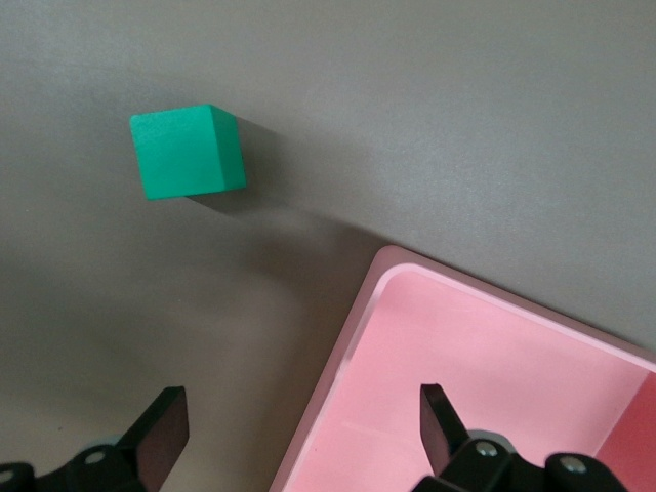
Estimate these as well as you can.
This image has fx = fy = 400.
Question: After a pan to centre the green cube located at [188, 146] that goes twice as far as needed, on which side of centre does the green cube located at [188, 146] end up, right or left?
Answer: right

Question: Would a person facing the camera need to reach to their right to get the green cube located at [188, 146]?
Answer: yes

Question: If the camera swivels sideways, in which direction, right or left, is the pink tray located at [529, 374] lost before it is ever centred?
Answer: left

